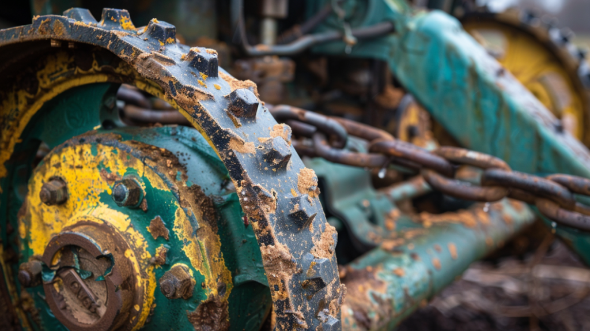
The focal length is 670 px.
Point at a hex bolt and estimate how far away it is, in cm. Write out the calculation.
Location: (177, 282)
Endpoints: (160, 289), (192, 278)
Apparent size = √((192 − 160)² + (289 − 278)²) = 34 px
Physical size ≈ 3.9 cm
Distance = focal length × physical size / apparent size = 670 × 3.9 / 34 = 76.9 cm
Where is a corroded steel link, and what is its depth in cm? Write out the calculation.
Location: (530, 185)
Endpoints: (484, 172), (574, 199)
Apparent size = √((574 − 484)² + (199 − 172)²) = 94 px
Physical size ≈ 13.8 cm
Distance = focal length × physical size / apparent size = 670 × 13.8 / 94 = 98.4 cm
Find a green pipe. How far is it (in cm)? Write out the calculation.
Location: (424, 260)
Endpoints: (343, 310), (520, 202)
Apparent size = √((520 − 343)² + (310 − 202)²) = 207 px
Physical size ≈ 39.3 cm
Distance = focal length × physical size / apparent size = 670 × 39.3 / 207 = 127.2 cm
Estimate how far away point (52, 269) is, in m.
0.838
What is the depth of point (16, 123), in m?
0.913
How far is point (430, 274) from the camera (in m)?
1.235
